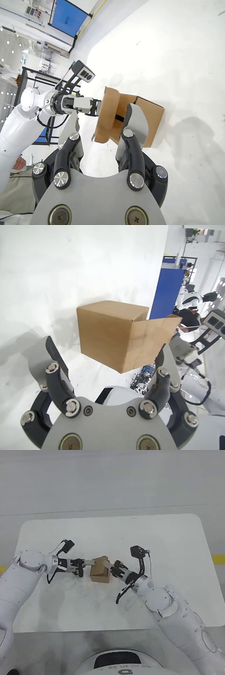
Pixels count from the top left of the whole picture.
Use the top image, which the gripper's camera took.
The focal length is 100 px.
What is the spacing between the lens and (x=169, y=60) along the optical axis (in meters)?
0.204

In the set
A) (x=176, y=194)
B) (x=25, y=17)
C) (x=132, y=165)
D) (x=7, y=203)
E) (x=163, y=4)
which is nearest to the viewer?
(x=132, y=165)

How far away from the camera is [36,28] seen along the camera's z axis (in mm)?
2375

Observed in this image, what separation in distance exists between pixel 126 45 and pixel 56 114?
12.01 inches

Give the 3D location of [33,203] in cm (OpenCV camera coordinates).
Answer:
(-43.1, 50.3, 49.9)

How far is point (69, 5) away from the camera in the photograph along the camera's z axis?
1.969 meters

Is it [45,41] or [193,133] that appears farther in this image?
[45,41]

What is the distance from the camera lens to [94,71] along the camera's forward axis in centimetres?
46.4

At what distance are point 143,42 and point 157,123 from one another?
216 millimetres

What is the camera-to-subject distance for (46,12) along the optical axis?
239.4 cm

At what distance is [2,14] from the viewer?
5.962 feet

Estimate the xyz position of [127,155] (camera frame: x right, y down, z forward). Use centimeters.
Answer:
(1.0, 3.2, 7.7)

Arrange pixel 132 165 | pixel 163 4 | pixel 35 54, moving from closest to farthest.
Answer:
pixel 132 165 → pixel 163 4 → pixel 35 54

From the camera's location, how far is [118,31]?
357 millimetres

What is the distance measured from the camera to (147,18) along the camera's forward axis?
26.2 centimetres

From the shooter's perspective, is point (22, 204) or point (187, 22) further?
point (22, 204)

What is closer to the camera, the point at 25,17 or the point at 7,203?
the point at 7,203

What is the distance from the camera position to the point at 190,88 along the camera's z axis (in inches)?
6.72

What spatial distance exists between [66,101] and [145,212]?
21.5cm

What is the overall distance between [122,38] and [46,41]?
3773 mm

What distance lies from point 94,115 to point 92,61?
1.129ft

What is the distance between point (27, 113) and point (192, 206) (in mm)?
421

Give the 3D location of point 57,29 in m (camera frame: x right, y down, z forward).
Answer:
(-1.621, -2.427, 2.653)
